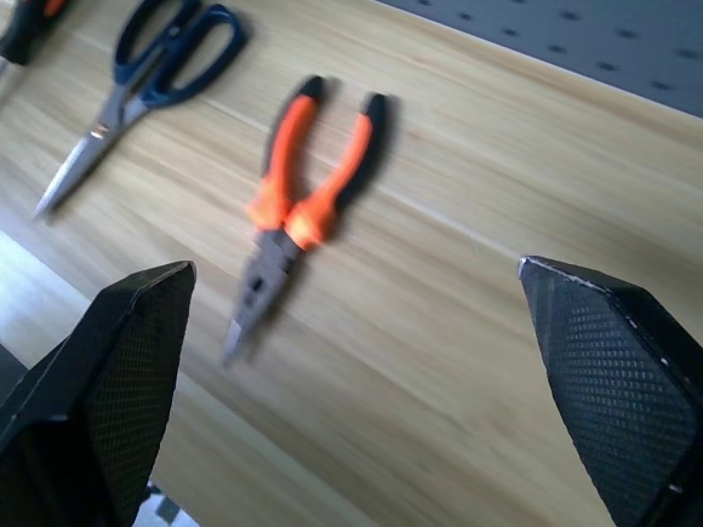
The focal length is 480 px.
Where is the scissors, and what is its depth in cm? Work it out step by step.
Pixel: (143, 78)
Endpoints: (35, 214), (206, 8)
Apparent size = √((206 - 35)² + (214 - 8)²) = 268 px
Real size ≈ 16.7 cm
Depth = focal length × real size / apparent size = 480 × 16.7 / 268 = 29.9 cm
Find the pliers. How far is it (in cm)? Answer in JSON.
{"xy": [292, 227], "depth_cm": 24.1}
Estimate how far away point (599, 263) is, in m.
0.207
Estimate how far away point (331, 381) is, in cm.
22.2
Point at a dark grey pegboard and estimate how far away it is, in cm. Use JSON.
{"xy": [610, 12], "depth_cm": 20.5}
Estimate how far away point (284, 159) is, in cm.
25.3
